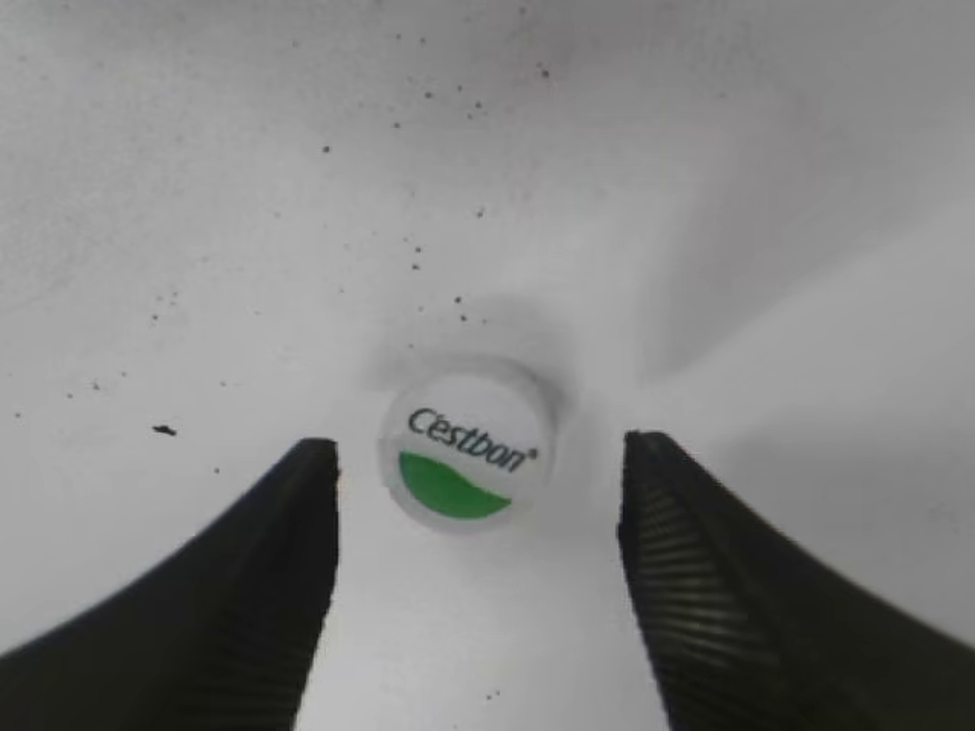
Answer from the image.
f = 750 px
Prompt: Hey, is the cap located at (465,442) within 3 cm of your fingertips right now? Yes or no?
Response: yes

